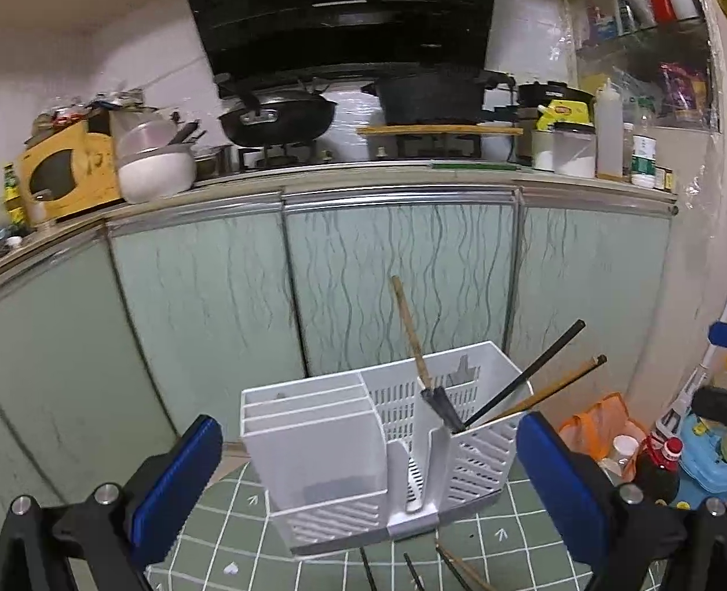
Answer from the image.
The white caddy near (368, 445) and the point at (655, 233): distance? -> Roughly 80.3cm in a straight line.
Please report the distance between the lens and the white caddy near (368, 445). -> Estimated at 25.9cm.
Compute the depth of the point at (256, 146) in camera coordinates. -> That's 82.8cm.
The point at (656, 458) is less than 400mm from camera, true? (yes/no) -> No
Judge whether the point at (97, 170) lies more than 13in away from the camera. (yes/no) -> Yes
